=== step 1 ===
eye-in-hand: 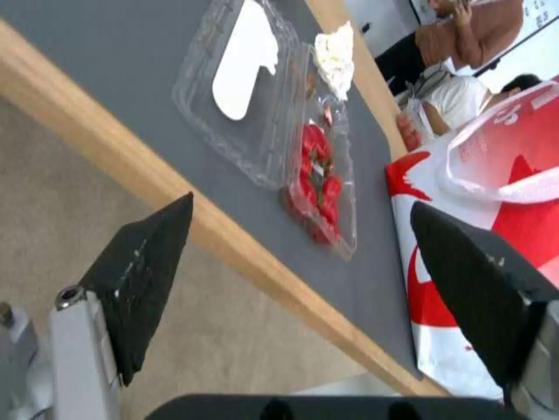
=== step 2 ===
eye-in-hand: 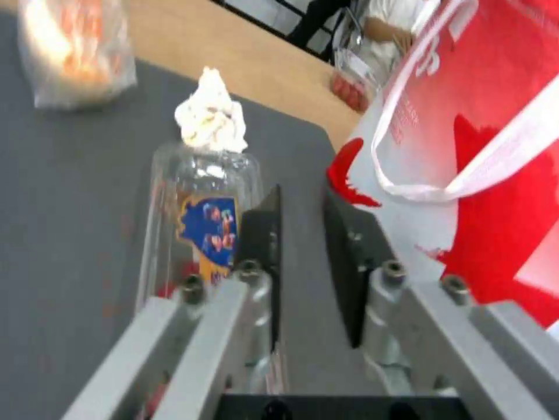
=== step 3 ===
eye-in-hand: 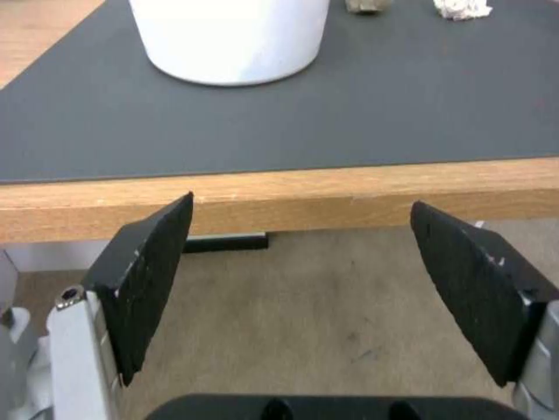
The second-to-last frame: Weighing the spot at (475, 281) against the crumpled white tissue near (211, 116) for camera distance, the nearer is the spot at (475, 281).
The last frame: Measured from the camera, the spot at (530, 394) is 7.6 cm away.
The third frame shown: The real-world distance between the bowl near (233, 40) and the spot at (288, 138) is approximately 7.5 cm.
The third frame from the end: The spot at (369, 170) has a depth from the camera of 48.4 cm.
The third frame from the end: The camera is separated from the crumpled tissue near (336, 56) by 43.9 cm.
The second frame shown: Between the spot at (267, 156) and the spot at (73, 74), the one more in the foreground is the spot at (73, 74).
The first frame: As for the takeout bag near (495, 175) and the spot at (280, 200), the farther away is the takeout bag near (495, 175).
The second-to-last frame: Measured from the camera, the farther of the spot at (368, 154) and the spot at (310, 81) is the spot at (310, 81).
